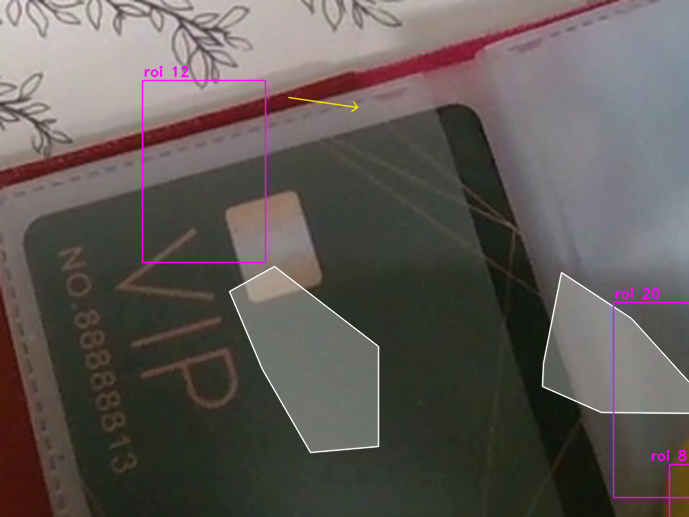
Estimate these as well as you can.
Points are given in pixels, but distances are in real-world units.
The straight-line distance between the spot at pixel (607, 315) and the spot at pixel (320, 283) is 32 mm.
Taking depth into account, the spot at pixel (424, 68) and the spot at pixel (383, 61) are 6 mm apart.
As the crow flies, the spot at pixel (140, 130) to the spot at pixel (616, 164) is 56 mm.
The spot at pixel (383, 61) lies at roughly 108 mm from the camera.
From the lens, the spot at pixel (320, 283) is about 95 mm away.
